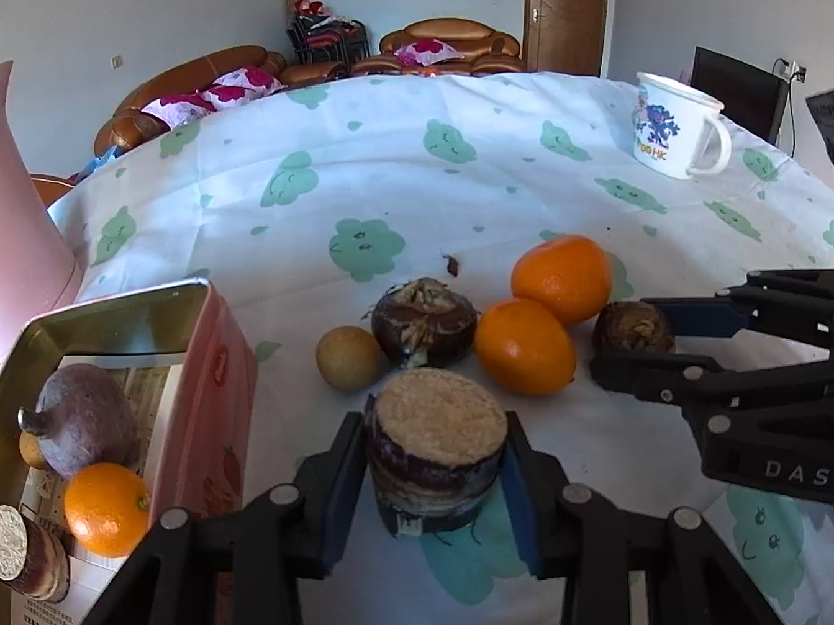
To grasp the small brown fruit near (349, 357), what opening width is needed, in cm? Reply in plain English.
The breadth of the small brown fruit near (349, 357) is about 2.5 cm.
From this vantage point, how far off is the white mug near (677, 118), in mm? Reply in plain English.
The camera is separated from the white mug near (677, 118) by 266 mm.
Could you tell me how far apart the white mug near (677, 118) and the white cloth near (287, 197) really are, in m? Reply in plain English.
The white mug near (677, 118) and the white cloth near (287, 197) are 0.362 m apart.
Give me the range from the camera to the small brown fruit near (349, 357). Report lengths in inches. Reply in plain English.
The distance from the camera to the small brown fruit near (349, 357) is 5.5 in.
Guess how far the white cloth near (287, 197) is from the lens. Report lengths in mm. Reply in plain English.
The white cloth near (287, 197) appears at a camera distance of 270 mm.
